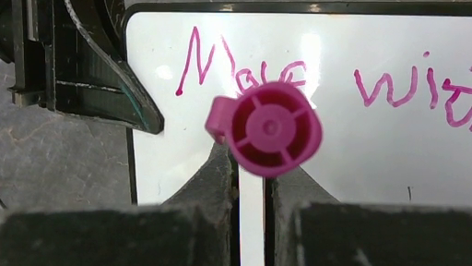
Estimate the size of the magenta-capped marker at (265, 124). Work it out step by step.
Real size ≈ 1.7 cm
Opposite edges: (234, 156), (299, 91)
Size in the image = √((299 - 234)² + (156 - 91)²) = 92 px
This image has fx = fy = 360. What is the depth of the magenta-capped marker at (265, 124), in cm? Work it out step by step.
Distance = focal length × real size / size in the image = 360 × 1.7 / 92 = 6.7 cm
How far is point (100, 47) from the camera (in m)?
0.245
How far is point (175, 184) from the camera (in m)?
0.242
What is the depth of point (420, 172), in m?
0.160
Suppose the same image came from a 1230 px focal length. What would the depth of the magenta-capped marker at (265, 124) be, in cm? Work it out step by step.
Distance = focal length × real size / size in the image = 1230 × 1.7 / 92 = 22.7 cm
